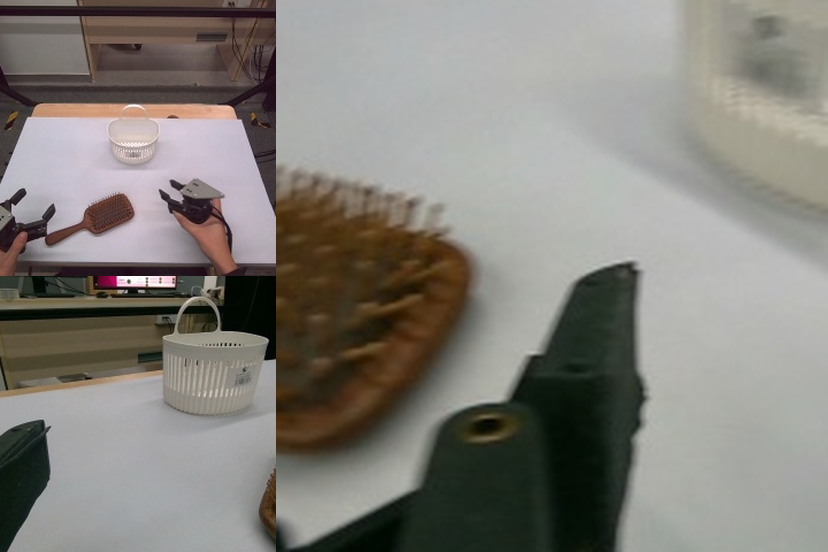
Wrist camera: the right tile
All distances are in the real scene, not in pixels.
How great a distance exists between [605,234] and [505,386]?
7.4 centimetres

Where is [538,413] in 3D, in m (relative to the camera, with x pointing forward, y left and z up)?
(0.075, 0.001, -0.015)

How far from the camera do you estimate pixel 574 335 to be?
8.5cm

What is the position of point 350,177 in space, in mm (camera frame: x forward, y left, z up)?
(284, 78, 39)

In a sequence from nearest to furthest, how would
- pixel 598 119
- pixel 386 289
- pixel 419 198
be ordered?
pixel 386 289 → pixel 419 198 → pixel 598 119

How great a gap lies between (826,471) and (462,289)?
0.389ft

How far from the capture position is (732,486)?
0.534 feet

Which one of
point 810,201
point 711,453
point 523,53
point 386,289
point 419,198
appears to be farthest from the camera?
point 523,53

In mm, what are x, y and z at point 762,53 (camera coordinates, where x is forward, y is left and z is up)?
(215, -71, 76)

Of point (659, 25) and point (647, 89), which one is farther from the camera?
point (659, 25)

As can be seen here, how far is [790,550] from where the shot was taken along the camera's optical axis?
148 millimetres

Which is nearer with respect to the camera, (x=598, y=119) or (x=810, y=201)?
(x=810, y=201)

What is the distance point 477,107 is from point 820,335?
0.647 feet

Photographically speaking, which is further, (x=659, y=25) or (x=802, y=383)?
(x=659, y=25)

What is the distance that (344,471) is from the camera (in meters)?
0.18

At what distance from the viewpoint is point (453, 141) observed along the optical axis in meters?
0.30

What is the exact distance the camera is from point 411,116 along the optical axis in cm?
32.0

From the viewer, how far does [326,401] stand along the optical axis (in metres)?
0.18

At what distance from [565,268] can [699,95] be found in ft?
0.30

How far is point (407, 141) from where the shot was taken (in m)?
0.30

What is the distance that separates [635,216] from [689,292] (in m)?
0.05

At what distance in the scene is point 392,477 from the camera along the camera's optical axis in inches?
7.01

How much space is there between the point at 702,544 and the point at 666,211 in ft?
0.44
